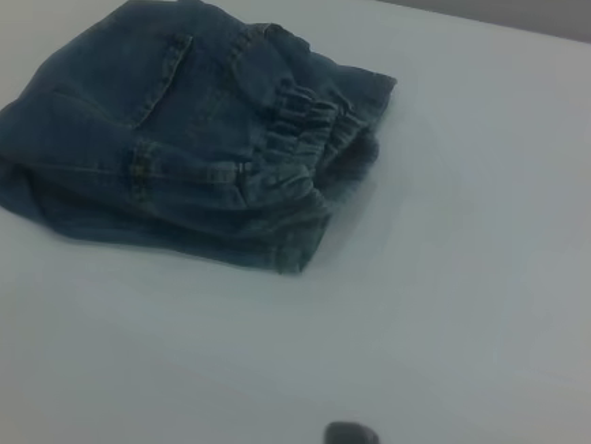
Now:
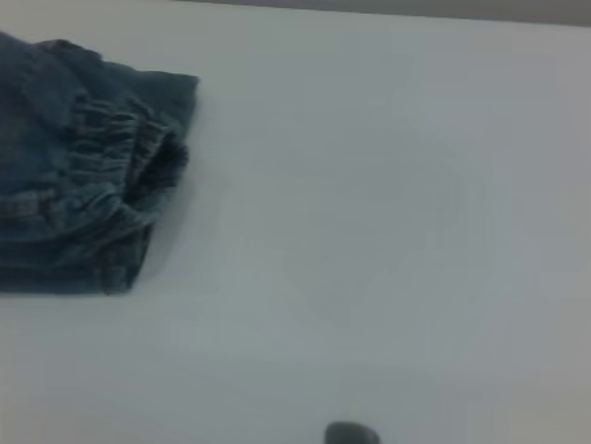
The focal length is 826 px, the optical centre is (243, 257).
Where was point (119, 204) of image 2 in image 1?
[311, 188]
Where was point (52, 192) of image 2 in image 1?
[249, 166]
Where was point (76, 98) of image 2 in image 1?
[282, 82]
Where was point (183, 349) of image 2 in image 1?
[344, 338]
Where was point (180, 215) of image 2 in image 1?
[358, 210]
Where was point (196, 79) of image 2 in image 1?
[393, 80]
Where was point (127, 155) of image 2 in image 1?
[321, 143]
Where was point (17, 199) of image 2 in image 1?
[216, 167]
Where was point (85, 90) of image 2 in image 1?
[291, 75]
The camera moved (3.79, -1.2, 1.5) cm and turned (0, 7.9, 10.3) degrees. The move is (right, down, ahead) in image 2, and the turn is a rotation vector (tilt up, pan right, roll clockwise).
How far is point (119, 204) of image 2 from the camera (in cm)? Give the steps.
Same point in image 1: (311, 188)
Lens distortion: small
Corrected for the turn = (311, 188) rotated by (0, -7.9, -10.3) degrees = (184, 187)
Shift in x = 184 - 119 = 65 px
Pixels from centre = 184 - 243 = -59 px
Depth = (focal length * move right - pixels from centre * move ahead) / shift = (826 * 3.79 - (-59) * 1.5) / 65 = (3130.54 - (-88.5)) / 65 = 3219.04 / 65 = 49.5 cm
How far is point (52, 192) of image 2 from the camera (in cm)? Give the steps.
Same point in image 1: (249, 166)
Lens distortion: small
Corrected for the turn = (249, 166) rotated by (0, -7.9, -10.3) degrees = (118, 176)
Shift in x = 118 - 52 = 66 px
Pixels from centre = 118 - 243 = -125 px
Depth = (focal length * move right - pixels from centre * move ahead) / shift = (826 * 3.79 - (-125) * 1.5) / 66 = (3130.54 - (-187.5)) / 66 = 3318.04 / 66 = 50.3 cm
